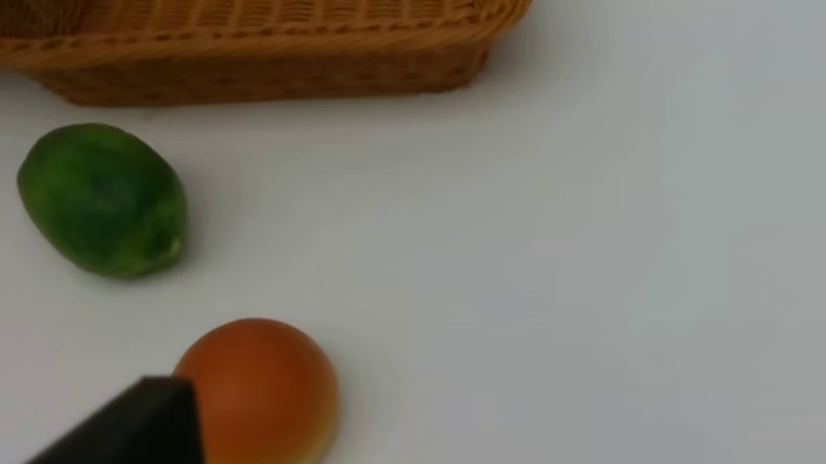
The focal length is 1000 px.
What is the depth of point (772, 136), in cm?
52.8
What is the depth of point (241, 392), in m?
0.38
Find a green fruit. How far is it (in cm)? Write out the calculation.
Pixel: (104, 195)
Edge pixels: (43, 137), (169, 263)
Size in pixels = sqrt((169 - 43)**2 + (263 - 137)**2) = 178 px
Real size ~ 8.1 cm
Depth = focal length * real size / size in pixels = 1000 * 8.1 / 178 = 45.5 cm
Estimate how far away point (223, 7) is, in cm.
61.4
